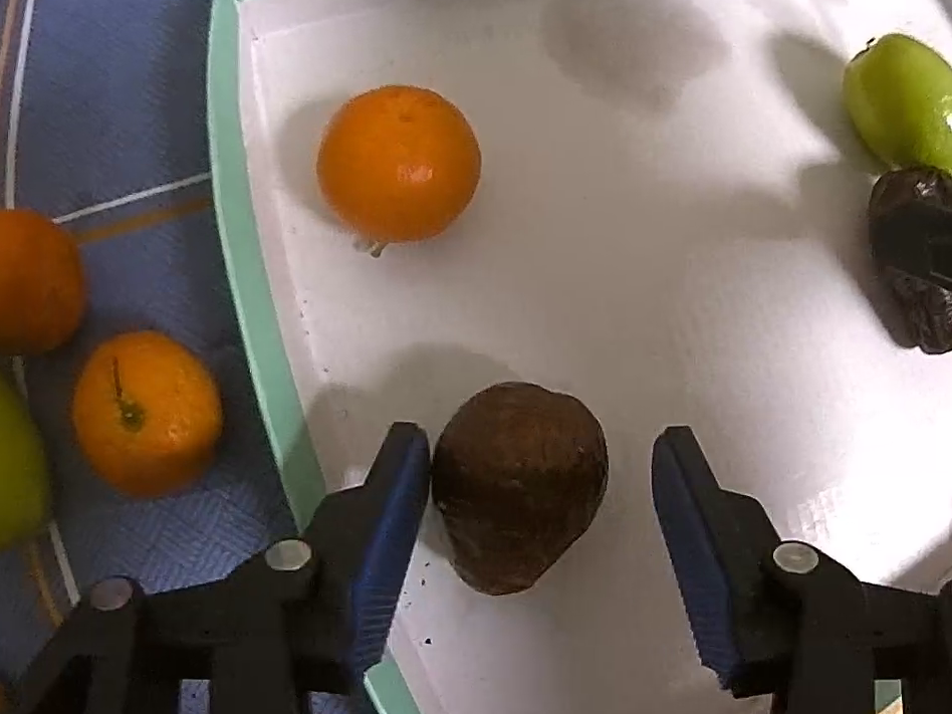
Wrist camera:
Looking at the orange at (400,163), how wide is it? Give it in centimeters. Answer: About 3.4cm across.
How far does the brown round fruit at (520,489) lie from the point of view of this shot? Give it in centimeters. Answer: About 10.5cm from the camera.
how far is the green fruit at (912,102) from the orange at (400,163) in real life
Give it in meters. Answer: Looks like 0.140m.
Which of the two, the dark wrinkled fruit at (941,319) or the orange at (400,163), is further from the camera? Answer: The dark wrinkled fruit is deeper.
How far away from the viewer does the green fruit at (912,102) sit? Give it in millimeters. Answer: It's 147mm away.
